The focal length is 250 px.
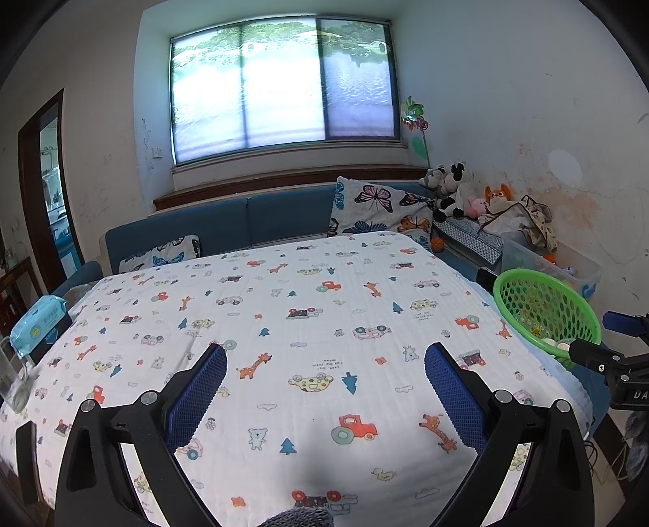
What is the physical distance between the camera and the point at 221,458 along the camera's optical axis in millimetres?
182

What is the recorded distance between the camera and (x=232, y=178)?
1847 mm

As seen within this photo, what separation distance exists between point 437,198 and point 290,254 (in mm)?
1222

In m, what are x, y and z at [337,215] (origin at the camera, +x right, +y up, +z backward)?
(0.075, 0.322, -1.312)

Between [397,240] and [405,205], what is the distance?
0.764 m

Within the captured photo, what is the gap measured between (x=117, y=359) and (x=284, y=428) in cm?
31.7

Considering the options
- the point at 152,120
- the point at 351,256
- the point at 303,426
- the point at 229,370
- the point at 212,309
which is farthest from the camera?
the point at 152,120

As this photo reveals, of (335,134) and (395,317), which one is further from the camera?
(335,134)

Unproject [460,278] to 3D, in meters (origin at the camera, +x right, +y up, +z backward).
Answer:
(0.275, -0.004, -0.452)

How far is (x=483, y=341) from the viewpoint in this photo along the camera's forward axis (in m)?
0.294

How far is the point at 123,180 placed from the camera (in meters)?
1.185

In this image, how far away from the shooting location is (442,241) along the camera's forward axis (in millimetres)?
1323

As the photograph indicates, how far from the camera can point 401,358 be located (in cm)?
29.3

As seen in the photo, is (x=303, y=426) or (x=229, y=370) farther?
(x=229, y=370)

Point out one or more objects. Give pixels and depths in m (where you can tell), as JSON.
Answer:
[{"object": "patterned tablecloth", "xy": [284, 316], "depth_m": 0.392}, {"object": "clear glass", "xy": [12, 377]}, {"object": "blue sofa", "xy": [243, 223], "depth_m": 1.333}]

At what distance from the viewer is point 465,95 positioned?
1.052 metres

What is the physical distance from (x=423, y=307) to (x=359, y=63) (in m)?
2.327

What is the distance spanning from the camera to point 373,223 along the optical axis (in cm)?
127.6
